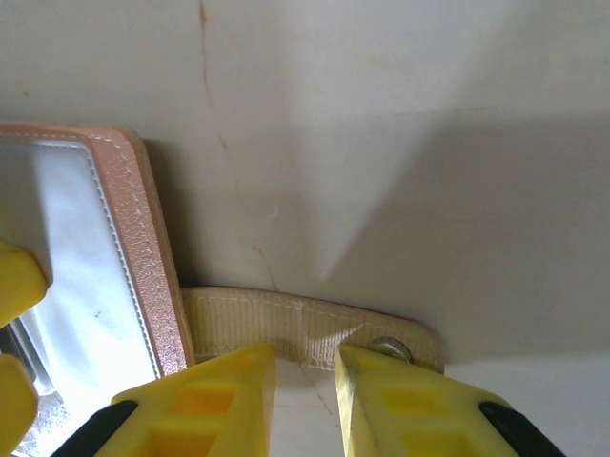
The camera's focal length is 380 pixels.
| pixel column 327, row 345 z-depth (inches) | 3.5 |
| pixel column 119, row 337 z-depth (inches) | 4.0 |
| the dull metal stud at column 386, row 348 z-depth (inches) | 3.2 |
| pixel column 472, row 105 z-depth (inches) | 2.2 |
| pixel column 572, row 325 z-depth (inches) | 2.7 |
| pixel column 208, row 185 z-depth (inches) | 3.1 |
